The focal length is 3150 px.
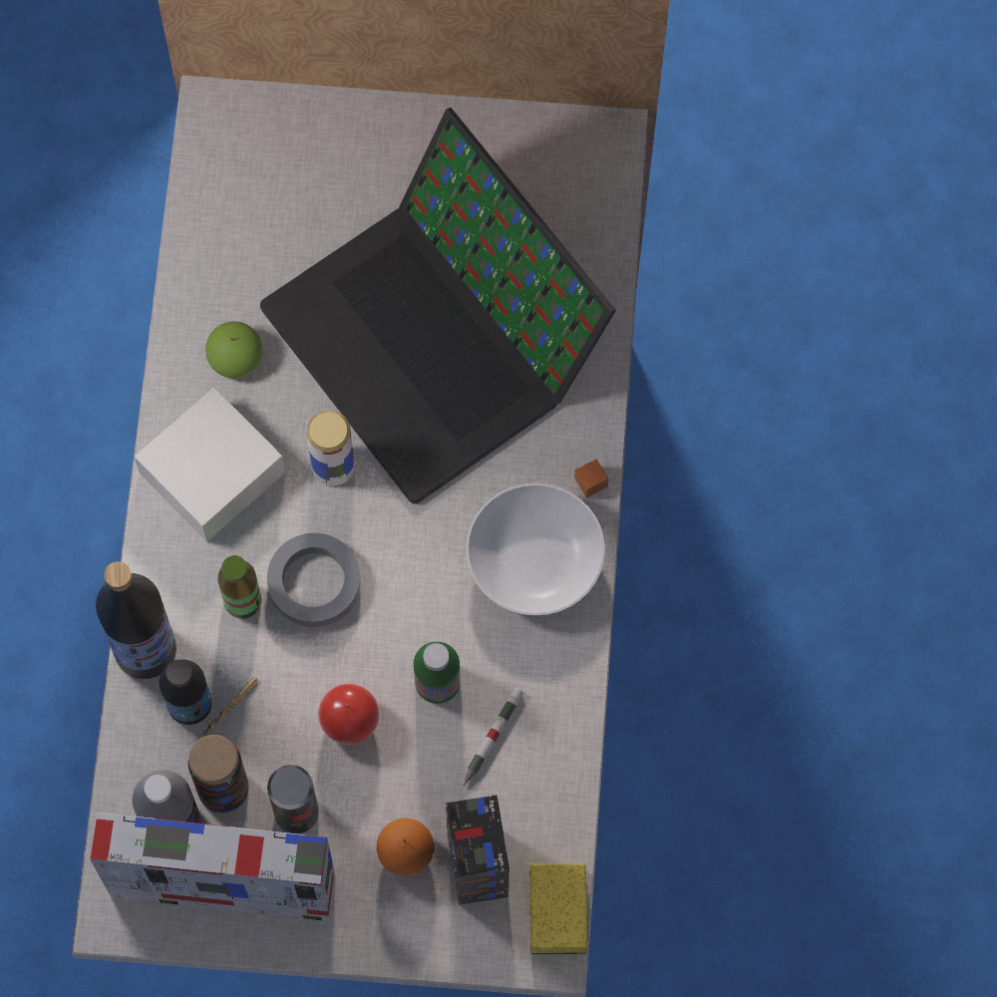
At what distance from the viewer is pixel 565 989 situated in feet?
12.129

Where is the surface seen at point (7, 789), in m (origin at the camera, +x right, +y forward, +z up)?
(-0.723, 4.647, -0.428)

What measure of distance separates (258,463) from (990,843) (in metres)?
1.393

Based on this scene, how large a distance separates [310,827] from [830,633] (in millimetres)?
1231

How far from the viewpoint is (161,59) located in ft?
16.516

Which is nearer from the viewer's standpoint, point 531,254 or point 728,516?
point 531,254

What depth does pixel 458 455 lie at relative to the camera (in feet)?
12.792

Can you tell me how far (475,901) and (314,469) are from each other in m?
0.566

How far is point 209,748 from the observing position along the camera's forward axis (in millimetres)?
3637

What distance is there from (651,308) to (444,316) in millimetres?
990

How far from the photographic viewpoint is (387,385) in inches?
154.67

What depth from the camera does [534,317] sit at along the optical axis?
388.0cm

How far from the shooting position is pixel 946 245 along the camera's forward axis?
493.3 centimetres

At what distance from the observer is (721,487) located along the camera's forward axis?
4803 millimetres

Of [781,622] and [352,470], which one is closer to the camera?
[352,470]

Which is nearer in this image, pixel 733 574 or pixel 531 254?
pixel 531 254

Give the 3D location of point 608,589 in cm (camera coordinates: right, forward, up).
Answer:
(13.5, 385.6, -11.2)
